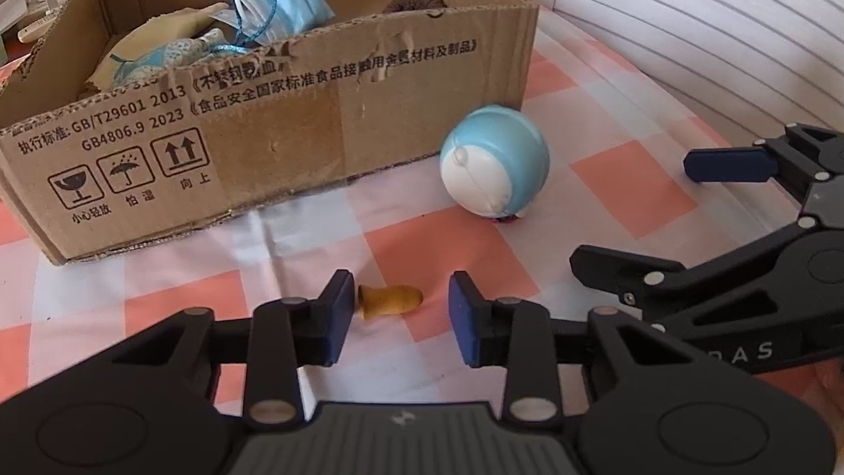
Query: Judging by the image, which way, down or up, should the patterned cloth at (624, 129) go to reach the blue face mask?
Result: up
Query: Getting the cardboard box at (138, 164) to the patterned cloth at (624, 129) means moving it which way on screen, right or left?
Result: right
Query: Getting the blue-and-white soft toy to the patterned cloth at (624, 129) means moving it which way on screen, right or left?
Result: right
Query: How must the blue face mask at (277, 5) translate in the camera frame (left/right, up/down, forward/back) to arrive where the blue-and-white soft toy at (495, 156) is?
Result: right: 4.6 in, down: 4.1 in, back: 3.9 in
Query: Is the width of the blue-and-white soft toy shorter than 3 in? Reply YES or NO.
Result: YES
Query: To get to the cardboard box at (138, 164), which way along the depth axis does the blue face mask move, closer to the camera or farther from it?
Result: closer
